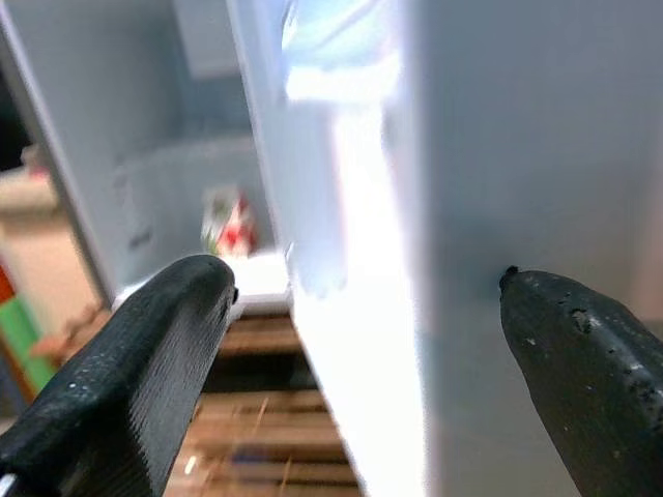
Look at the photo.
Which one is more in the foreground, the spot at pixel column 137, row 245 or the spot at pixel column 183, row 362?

The spot at pixel column 183, row 362

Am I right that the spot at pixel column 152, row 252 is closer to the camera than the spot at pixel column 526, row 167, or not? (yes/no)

No

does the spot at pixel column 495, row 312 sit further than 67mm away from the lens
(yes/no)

Yes

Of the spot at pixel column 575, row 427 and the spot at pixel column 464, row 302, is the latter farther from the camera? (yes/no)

Yes

